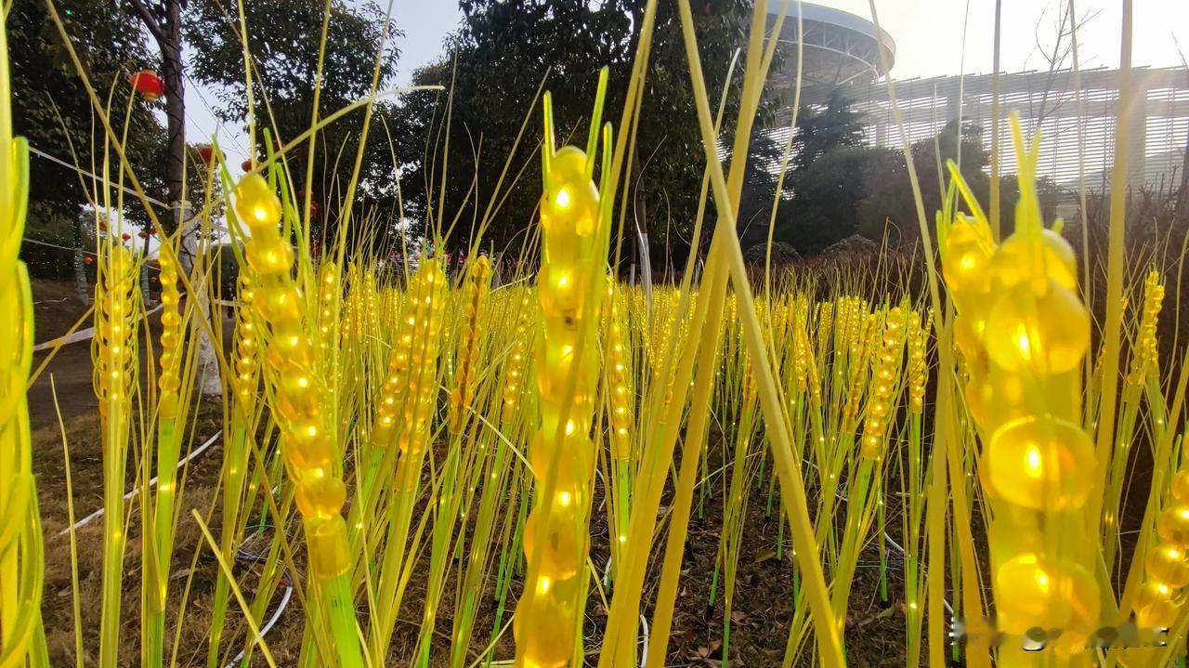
Is the illuminated wheat ear sculpture at [1026, 412] small enough across to fit a 0.87 inches opening? True or false?
False
